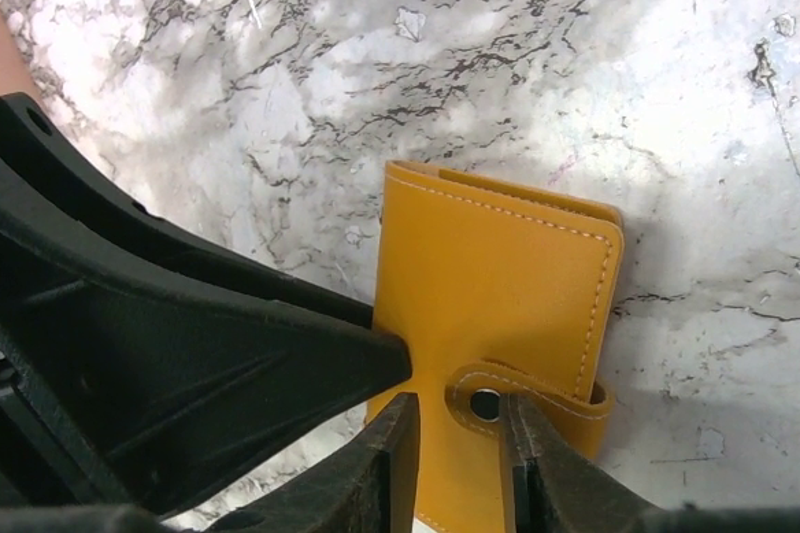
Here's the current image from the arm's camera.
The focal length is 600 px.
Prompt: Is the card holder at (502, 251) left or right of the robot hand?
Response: right

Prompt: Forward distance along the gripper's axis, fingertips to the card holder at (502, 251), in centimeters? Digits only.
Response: 2.7

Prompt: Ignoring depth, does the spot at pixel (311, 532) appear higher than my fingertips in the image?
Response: no

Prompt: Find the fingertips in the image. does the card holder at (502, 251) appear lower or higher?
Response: higher

